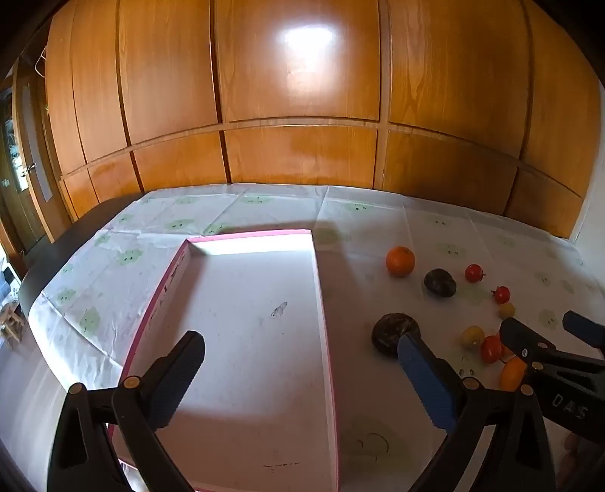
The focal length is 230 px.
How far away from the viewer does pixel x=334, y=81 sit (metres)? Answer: About 0.368 m.
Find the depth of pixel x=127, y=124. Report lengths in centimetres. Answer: About 48.9 cm.
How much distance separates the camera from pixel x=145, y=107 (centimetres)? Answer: About 45.2 cm.
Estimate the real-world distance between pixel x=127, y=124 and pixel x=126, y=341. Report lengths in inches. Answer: About 27.7 in.
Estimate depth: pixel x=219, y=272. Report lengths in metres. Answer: About 0.294 m.
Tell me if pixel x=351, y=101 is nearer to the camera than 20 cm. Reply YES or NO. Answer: NO.
